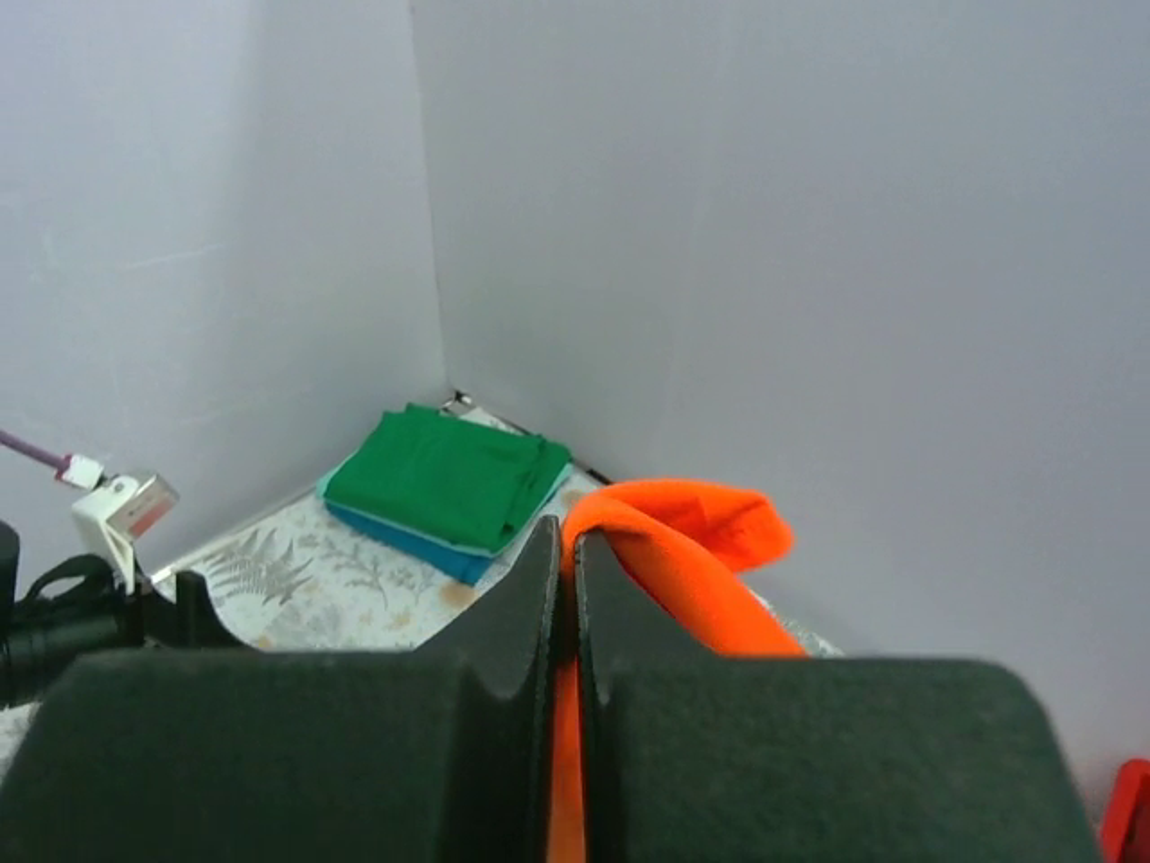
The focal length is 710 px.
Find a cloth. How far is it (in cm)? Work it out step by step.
Position in the image: (453, 480)
Endpoints: (364, 445), (537, 505)
Size in pixels = √((537 - 364)² + (505 - 445)²) = 183 px
Physical size ≈ 22.8 cm
Depth = focal length · physical size / size in pixels = 710 · 22.8 / 183 = 88.5 cm
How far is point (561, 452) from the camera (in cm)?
91.6
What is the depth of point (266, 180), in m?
0.729
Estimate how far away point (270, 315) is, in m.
0.804
